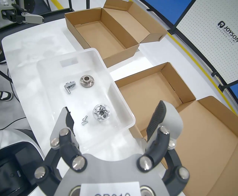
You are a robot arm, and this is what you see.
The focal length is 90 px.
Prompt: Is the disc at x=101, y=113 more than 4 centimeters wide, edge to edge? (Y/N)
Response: Y

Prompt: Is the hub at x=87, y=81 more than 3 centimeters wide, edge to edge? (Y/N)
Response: Y

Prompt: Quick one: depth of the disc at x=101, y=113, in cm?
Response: Its depth is about 30.2 centimeters.

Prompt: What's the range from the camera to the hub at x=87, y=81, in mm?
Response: Estimated at 347 millimeters.

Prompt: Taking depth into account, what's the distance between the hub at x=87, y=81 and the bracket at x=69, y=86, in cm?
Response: They're about 6.8 centimeters apart.

